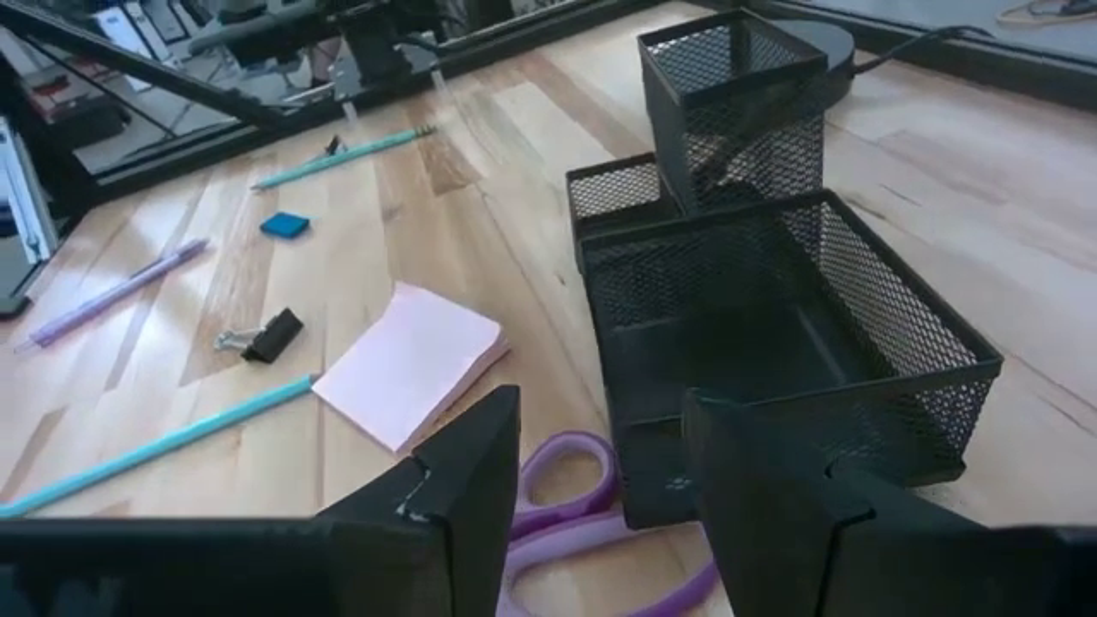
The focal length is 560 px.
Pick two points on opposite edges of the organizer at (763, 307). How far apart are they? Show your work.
Actual size ~ 12.8 cm
Opposite edges: (606, 384), (964, 321)
Apparent size = sqrt((964 - 606)**2 + (384 - 321)**2) = 364 px
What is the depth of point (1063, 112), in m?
0.313
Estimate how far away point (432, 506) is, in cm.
6.1
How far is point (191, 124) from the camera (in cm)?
66.5
